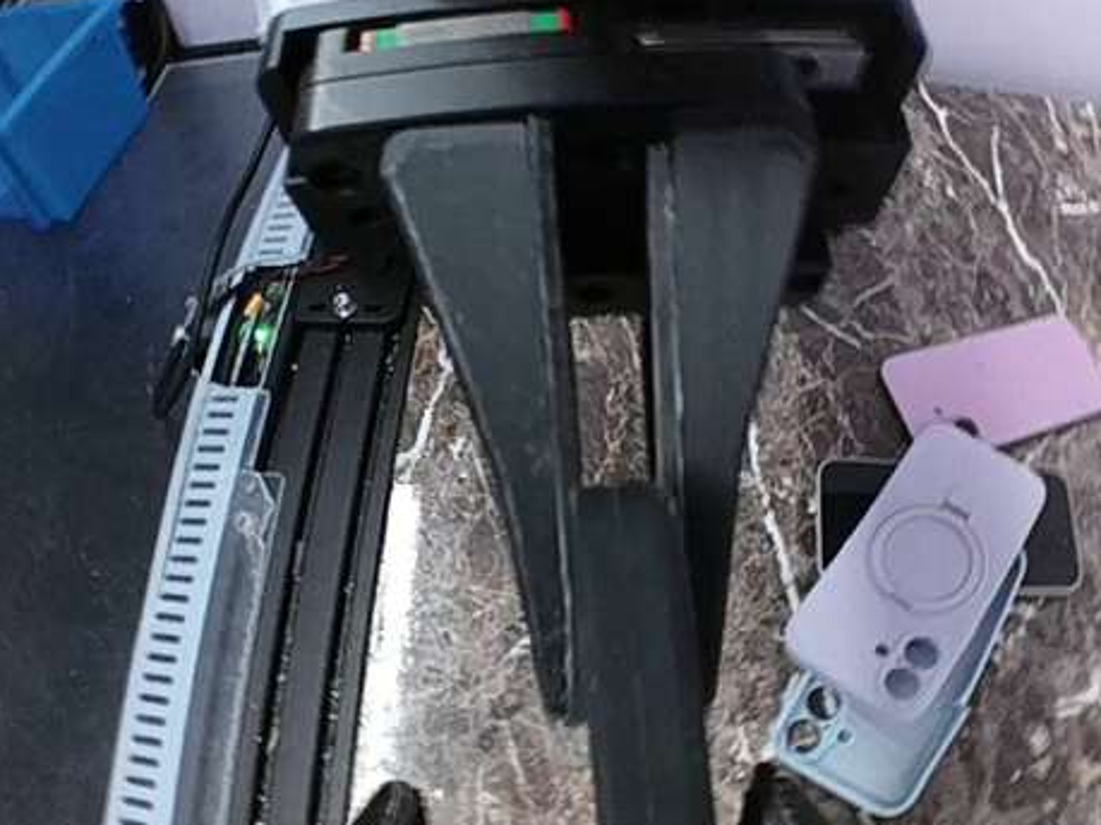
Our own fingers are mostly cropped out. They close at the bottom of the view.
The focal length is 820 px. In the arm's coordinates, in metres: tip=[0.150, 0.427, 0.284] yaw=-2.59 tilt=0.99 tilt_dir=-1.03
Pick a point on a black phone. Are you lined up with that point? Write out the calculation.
Black phone: pixel (850, 483)
Spot straight below the gripper: (587, 820)
Error right in the picture ≈ 0.137 m
Error up in the picture ≈ 0.171 m
Picture right, in the arm's axes = (cos(yaw), sin(yaw)) = (cos(-2.59), sin(-2.59)) = (-0.852, -0.524)
Picture up, in the arm's axes = (-sin(yaw), cos(yaw)) = (0.524, -0.852)
Move = error right × picture right + error up × picture up = 0.137 × (-0.852, -0.524) + 0.171 × (0.524, -0.852) = (-0.027, -0.217) m
Target = tip + move = (0.150, 0.427) + (-0.027, -0.217) = (0.123, 0.210) m
Length of the move = √((-0.027)² + (-0.217)²) = 0.219 m
Lined up (within 0.02 m)? 0.219 ≥ 0.02, so no
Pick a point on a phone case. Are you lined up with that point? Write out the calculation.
Phone case: pixel (876, 766)
Spot straight below the gripper: (587, 820)
Error right in the picture ≈ 0.134 m
Error up in the picture ≈ 0.028 m
Picture right, in the arm's axes = (cos(yaw), sin(yaw)) = (cos(-2.59), sin(-2.59)) = (-0.852, -0.524)
Picture up, in the arm's axes = (-sin(yaw), cos(yaw)) = (0.524, -0.852)
Move = error right × picture right + error up × picture up = 0.134 × (-0.852, -0.524) + 0.028 × (0.524, -0.852) = (-0.099, -0.094) m
Target = tip + move = (0.150, 0.427) + (-0.099, -0.094) = (0.051, 0.333) m
Length of the move = √((-0.099)² + (-0.094)²) = 0.137 m
Lined up (within 0.02 m)? 0.137 ≥ 0.02, so no
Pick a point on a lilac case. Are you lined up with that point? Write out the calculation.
Lilac case: pixel (1020, 382)
Spot straight below the gripper: (587, 820)
Error right in the picture ≈ 0.255 m
Error up in the picture ≈ 0.231 m
Picture right, in the arm's axes = (cos(yaw), sin(yaw)) = (cos(-2.59), sin(-2.59)) = (-0.852, -0.524)
Picture up, in the arm's axes = (-sin(yaw), cos(yaw)) = (0.524, -0.852)
Move = error right × picture right + error up × picture up = 0.255 × (-0.852, -0.524) + 0.231 × (0.524, -0.852) = (-0.096, -0.330) m
Target = tip + move = (0.150, 0.427) + (-0.096, -0.330) = (0.054, 0.097) m
Length of the move = √((-0.096)² + (-0.330)²) = 0.344 m
Lined up (within 0.02 m)? 0.344 ≥ 0.02, so no
